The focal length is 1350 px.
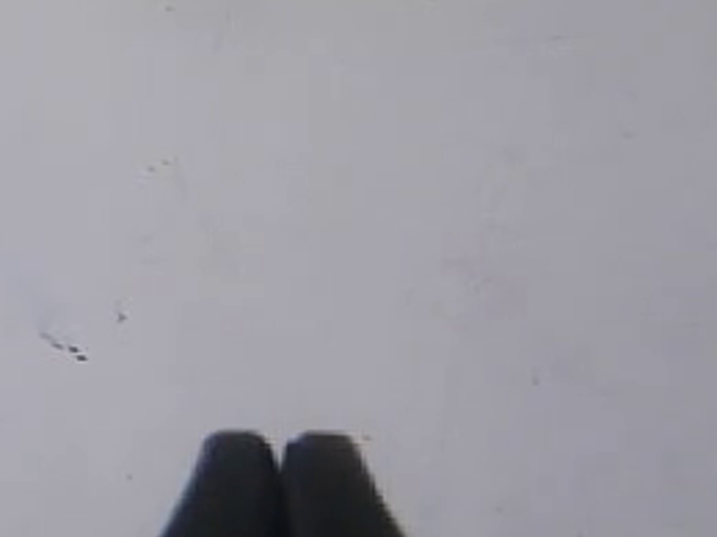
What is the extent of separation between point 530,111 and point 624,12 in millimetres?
70

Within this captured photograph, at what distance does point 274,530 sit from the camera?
0.322 ft

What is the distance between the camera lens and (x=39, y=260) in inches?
13.72

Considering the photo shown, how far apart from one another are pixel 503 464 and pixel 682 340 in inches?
2.50

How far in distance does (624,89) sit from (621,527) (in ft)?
0.549

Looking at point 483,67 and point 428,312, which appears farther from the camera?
point 483,67

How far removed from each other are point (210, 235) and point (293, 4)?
12.0cm

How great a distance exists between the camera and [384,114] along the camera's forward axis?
405 mm

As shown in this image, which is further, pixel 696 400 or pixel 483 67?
pixel 483 67

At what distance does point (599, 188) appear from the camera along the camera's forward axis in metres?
0.387

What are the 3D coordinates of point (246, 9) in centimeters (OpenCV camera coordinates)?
(-3.7, -8.6, 44.4)

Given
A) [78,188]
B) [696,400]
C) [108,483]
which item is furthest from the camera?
[78,188]

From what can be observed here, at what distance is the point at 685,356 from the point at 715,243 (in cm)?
4.6

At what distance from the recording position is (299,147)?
0.391 m

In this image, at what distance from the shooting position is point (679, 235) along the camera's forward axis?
1.227 feet

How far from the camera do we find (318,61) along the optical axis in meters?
0.424

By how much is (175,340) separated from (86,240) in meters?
0.044

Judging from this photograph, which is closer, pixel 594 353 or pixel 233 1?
pixel 594 353

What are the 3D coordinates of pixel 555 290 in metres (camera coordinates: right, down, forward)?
(0.050, 0.005, 0.354)

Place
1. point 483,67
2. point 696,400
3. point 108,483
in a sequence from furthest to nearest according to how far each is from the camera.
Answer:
1. point 483,67
2. point 696,400
3. point 108,483

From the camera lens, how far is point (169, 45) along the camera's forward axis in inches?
16.80

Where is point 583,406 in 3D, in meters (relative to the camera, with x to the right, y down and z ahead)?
(0.052, 0.032, 0.325)

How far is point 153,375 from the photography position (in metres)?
0.321
